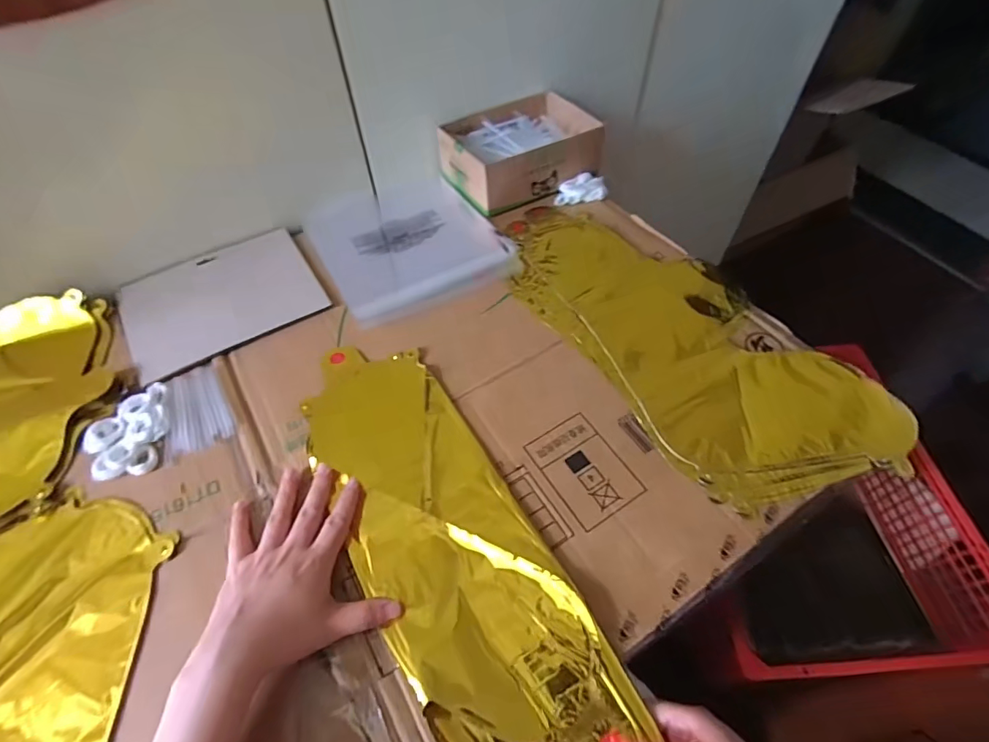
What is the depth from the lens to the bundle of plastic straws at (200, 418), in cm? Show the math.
Edge pixels: (200, 366), (200, 450)
Actual span across the view ≈ 8.0 cm
Span in the image = 450 - 366 = 84 px
Focal length ≈ 480 px
Distance from the camera = focal length * actual span / span in the image = 480 * 8.0 / 84 = 45.7 cm
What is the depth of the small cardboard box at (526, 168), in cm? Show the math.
Edge pixels: (446, 179), (603, 123)
Actual span across the view ≈ 22.2 cm
Span in the image = sqrt((603 - 446)^2 + (179 - 123)^2) = 167 px
Distance from the camera = focal length * actual span / span in the image = 480 * 22.2 / 167 = 63.8 cm
